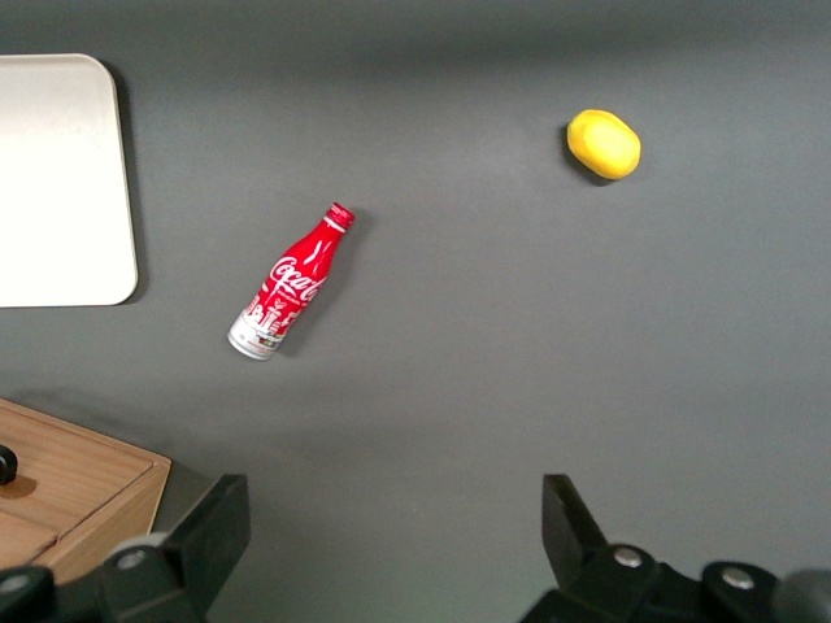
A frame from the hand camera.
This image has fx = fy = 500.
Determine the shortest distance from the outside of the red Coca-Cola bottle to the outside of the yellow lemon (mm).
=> 231 mm
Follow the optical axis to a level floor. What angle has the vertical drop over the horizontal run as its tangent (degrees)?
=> 80°
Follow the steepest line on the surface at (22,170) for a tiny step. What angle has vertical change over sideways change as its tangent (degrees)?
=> 0°
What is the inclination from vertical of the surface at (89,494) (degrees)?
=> 0°
